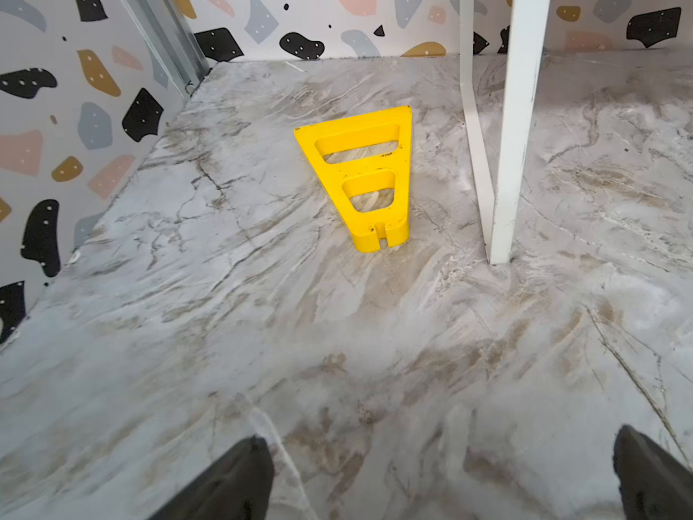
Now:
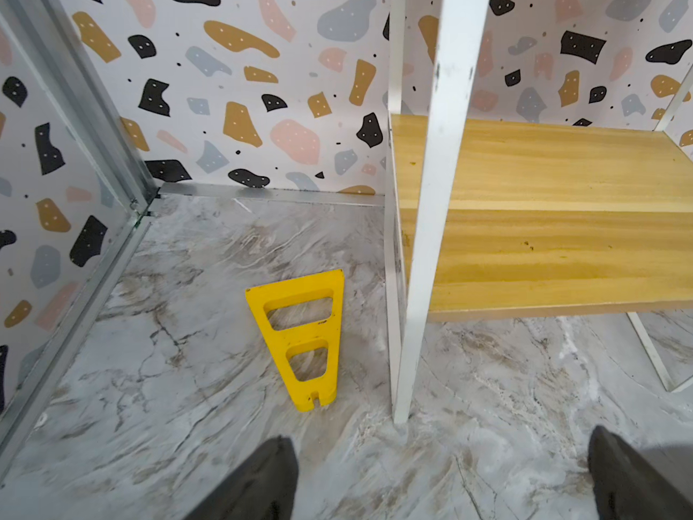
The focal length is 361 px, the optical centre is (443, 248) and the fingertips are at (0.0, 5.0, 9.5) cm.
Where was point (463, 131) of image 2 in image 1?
out of view
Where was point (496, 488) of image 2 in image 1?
[658, 349]
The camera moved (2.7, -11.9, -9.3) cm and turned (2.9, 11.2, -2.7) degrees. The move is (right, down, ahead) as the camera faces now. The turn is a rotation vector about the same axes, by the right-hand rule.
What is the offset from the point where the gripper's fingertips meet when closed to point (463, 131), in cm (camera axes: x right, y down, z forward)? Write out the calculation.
Same point in image 1: out of view, so can't triangulate
Estimated depth ≈ 11.5 cm
Right of the camera ≈ 0.6 cm
Down from the camera ≈ -3.5 cm
From the fingertips = (right, down, depth) - fingertips = (0.6, -3.5, 11.5) - (0.0, 5.0, 9.5) = (0.6, -8.5, 2.0) cm
Between the fingers? no
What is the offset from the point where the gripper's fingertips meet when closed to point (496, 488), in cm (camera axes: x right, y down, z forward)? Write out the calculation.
Same point in image 1: (658, 349)
Lens distortion: small, but non-square pixels can throw off triangulation
Estimated depth ≈ 29.1 cm
Right of the camera ≈ 4.2 cm
Down from the camera ≈ 18.1 cm
From the fingertips = (right, down, depth) - fingertips = (4.2, 18.1, 29.1) - (0.0, 5.0, 9.5) = (4.2, 13.1, 19.6) cm
Between the fingers? no
